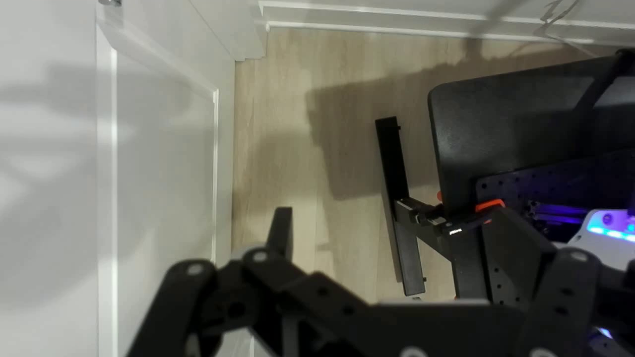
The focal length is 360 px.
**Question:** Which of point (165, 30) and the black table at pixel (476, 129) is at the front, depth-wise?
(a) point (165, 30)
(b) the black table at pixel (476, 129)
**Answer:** (b) the black table at pixel (476, 129)

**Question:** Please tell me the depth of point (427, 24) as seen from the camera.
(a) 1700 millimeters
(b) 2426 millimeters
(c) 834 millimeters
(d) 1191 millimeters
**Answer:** (d) 1191 millimeters

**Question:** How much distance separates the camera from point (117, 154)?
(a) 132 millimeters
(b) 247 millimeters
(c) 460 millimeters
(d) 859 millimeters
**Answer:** (c) 460 millimeters

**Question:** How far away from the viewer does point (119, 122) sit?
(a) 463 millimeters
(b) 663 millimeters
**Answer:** (a) 463 millimeters

